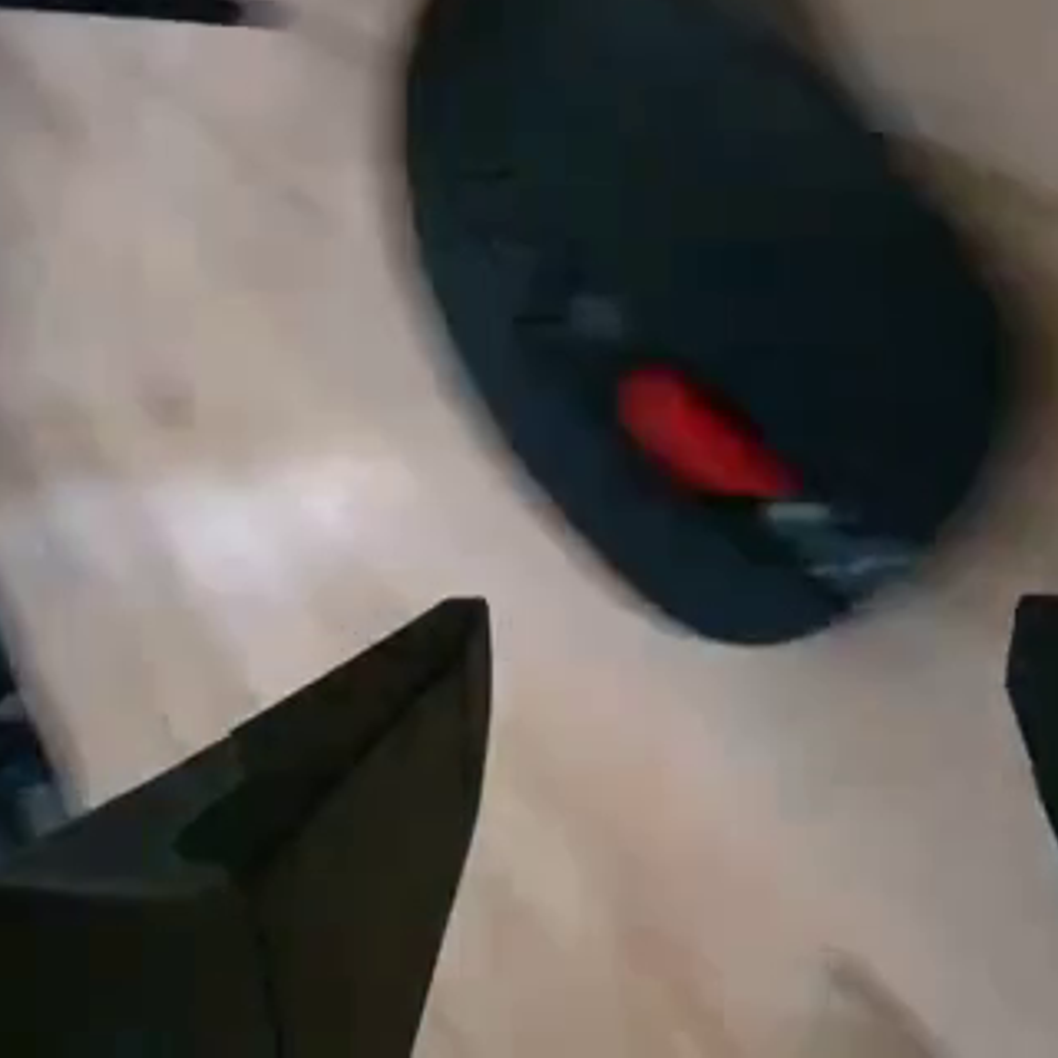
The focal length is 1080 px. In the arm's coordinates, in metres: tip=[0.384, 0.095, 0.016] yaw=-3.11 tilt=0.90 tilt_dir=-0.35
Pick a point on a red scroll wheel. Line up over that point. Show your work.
Red scroll wheel: at (695, 434)
Where the gripper would land: (813, 634)
Offset right in the image ≈ -0.010 m
Offset up in the image ≈ 0.021 m
Image right, in the arm's axes = (cos(yaw), sin(yaw)) = (cos(-3.11), sin(-3.11)) = (-1.000, -0.032)
Image up, in the arm's axes = (-sin(yaw), cos(yaw)) = (0.032, -1.000)
Move = offset right × image right + offset up × image up = -0.010 × (-1.000, -0.032) + 0.021 × (0.032, -1.000) = (0.011, -0.021) m
New position = tip + move = (0.384, 0.095) + (0.011, -0.021) = (0.395, 0.074) m
Distance to move = √(0.011² + (-0.021)²) = 0.024 m
Lined up already (within 0.02 m)? 0.024 ≥ 0.02, so no
